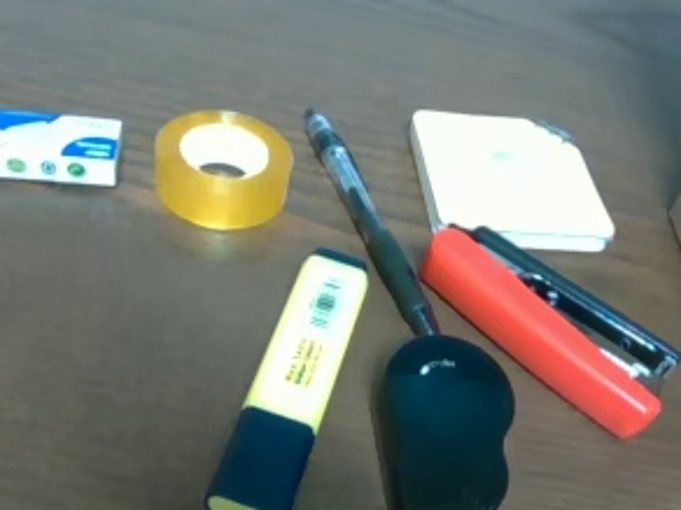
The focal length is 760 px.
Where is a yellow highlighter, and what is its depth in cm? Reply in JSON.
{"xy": [253, 490], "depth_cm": 21.6}
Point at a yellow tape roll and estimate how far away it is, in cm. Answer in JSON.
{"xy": [222, 152], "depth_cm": 31.1}
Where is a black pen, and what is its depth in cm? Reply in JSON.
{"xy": [392, 266], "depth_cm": 29.5}
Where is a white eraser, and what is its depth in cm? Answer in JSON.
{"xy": [36, 145], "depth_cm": 29.3}
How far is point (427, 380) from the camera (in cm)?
25.4
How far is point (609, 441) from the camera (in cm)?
27.1
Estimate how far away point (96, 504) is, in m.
0.22
